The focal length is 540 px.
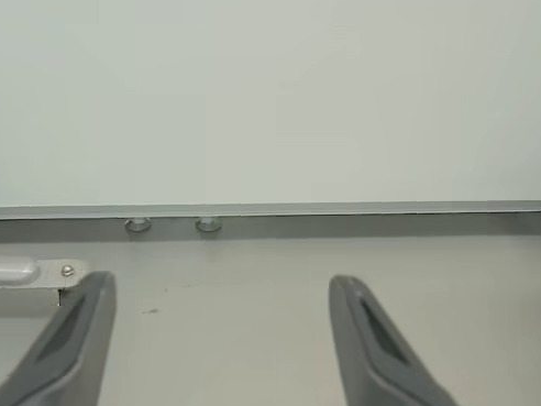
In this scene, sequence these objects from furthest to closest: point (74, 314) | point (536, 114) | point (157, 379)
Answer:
point (536, 114) → point (157, 379) → point (74, 314)

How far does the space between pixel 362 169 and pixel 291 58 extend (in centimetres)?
19.4

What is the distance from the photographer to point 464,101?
75.4cm

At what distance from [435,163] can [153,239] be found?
434 millimetres

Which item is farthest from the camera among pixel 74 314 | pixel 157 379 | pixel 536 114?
pixel 536 114

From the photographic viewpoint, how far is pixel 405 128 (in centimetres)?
76.3

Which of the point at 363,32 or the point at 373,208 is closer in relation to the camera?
the point at 363,32

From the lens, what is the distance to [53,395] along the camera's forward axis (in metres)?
0.075

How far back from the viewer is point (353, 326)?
0.102m

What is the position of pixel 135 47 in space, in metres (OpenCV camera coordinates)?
(-0.158, -0.180, 0.652)

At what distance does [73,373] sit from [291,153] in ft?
2.269

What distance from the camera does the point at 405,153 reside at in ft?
2.586

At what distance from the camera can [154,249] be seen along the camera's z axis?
0.832 meters

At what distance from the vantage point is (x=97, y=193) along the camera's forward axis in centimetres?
75.4

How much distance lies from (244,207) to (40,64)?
33.3 cm

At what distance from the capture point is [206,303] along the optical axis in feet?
2.436

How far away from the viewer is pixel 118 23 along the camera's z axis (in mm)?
634

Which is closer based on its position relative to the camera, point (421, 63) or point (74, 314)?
point (74, 314)

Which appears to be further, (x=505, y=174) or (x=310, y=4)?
(x=505, y=174)

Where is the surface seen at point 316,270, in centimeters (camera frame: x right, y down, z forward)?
(6.9, 10.2, 82.2)

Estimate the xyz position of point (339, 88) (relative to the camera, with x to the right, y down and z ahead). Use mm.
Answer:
(84, -139, 719)

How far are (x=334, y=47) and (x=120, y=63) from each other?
25.6 centimetres

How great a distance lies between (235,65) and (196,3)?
0.084 metres
